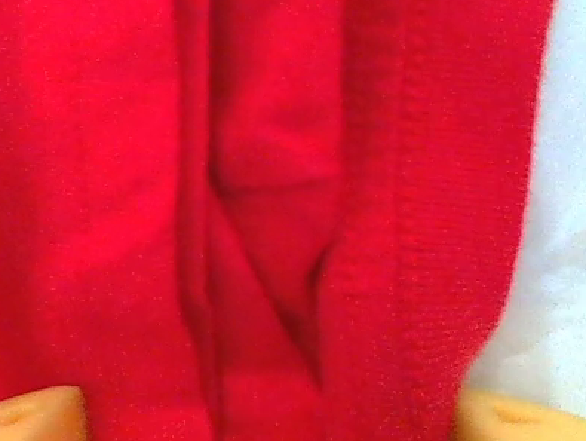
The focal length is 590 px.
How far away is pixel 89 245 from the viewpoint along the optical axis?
87mm

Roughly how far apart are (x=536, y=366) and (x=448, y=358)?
19 millimetres

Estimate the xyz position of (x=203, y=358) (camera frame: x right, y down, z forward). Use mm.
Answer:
(-14, 21, 88)

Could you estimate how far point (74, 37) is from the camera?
0.082 meters

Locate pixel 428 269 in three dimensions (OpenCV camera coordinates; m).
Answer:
(0.019, 0.007, 0.083)

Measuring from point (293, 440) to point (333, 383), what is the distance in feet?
0.040

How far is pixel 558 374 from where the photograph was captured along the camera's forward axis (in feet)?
0.314

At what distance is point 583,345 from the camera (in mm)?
95

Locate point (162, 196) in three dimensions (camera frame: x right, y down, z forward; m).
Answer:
(-0.019, -0.004, 0.085)

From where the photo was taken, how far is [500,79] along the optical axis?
0.273 ft

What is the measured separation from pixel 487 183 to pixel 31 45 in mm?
70

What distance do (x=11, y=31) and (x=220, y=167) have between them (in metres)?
0.038

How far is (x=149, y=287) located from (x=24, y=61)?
0.127 feet

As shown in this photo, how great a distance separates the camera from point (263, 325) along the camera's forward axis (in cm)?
8.9

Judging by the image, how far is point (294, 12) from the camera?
81 millimetres

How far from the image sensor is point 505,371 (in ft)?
0.315

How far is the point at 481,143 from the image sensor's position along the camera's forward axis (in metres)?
0.084

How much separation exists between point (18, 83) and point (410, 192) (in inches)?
2.36
